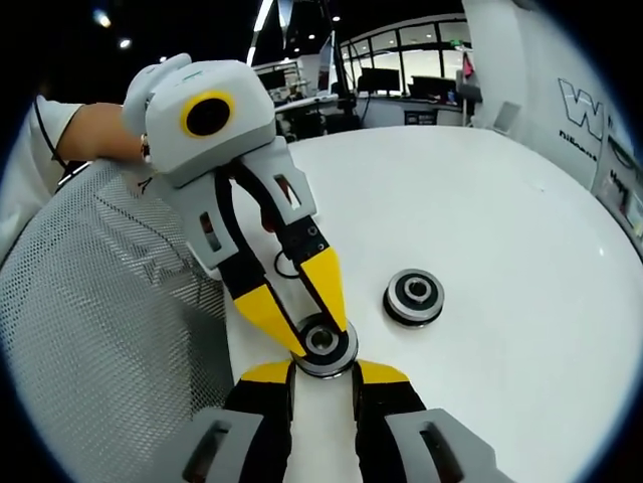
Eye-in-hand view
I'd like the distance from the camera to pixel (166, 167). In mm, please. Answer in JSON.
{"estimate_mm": 76}
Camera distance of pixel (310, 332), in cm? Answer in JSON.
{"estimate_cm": 12.6}
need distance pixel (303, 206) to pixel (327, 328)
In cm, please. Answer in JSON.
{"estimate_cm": 7.5}
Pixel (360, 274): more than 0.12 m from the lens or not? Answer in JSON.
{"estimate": true}
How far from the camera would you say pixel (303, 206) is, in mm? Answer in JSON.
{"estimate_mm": 122}
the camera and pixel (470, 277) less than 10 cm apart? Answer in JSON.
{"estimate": false}
